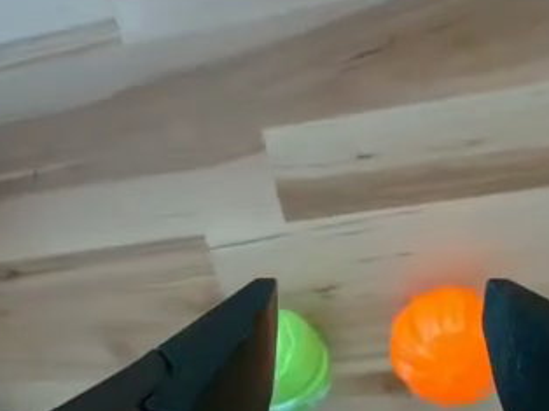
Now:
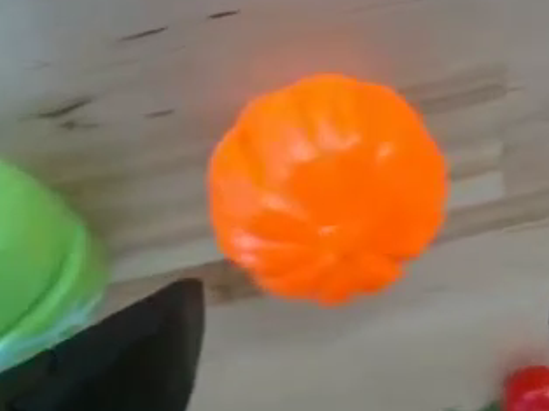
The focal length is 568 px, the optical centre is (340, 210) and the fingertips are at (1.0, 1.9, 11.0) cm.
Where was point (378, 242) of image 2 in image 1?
[469, 377]
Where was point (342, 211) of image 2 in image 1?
[453, 360]
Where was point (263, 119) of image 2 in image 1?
[419, 310]
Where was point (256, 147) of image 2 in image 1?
[414, 322]
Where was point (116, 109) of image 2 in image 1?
[348, 291]
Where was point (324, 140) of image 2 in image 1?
[447, 326]
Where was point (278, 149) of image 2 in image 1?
[425, 325]
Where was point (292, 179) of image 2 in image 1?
[430, 341]
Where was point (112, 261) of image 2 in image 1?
[331, 363]
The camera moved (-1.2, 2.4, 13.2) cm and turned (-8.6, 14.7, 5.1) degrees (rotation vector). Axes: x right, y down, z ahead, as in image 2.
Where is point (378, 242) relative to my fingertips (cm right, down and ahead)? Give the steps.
Same point in image 1: (469, 377)
Lens distortion: small
Corrected for the turn = (469, 377) rotated by (8.6, -14.7, -5.1) degrees = (329, 279)
Parallax in x = 329 − 378 = -49 px
Pixels from centre = 329 − 340 = -11 px
Depth = (focal length × move right − pixels from centre × move ahead) ÷ parallax = (568 × (-1.2) − (-11) × 13.2) ÷ (-49) = (-681.6 − (-145.2)) ÷ (-49) = -536.4 ÷ (-49) = 10.9 cm
Right of the camera = (x − centre x) × depth ÷ focal length = (378 − 340) × 10.9 ÷ 568 = 0.7 cm
Down from the camera = (y − centre y) × depth ÷ focal length = (242 − 210) × 10.9 ÷ 568 = 0.6 cm
From the fingertips = (right, down, depth) − fingertips = (0.7, 0.6, 10.9) − (1.0, 1.9, 11.0) = (-0.3, -1.3, -0.1) cm
Would closing now pinch that exact spot? maybe
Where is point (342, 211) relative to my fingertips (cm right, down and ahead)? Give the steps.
Same point in image 1: (453, 360)
Lens distortion: small
Corrected for the turn = (453, 360) rotated by (8.6, -14.7, -5.1) degrees = (313, 266)
Parallax in y = 266 − 211 = 55 px
Pixels from centre = 266 − 210 = 56 px
Depth = (focal length × move down − pixels from centre × move ahead) ÷ parallax = (568 × 2.4 − 56 × 13.2) ÷ 55 = (1363.2 − 739.2) ÷ 55 = 624 ÷ 55 = 11.3 cm
Right of the camera = (x − centre x) × depth ÷ focal length = (342 − 340) × 11.3 ÷ 568 = 0.0 cm
Down from the camera = (y − centre y) × depth ÷ focal length = (211 − 210) × 11.3 ÷ 568 = 0.0 cm
From the fingertips = (right, down, depth) − fingertips = (0.0, 0.0, 11.3) − (1.0, 1.9, 11.0) = (-1.0, -1.9, 0.3) cm
Would closing now pinch that exact spot? maybe
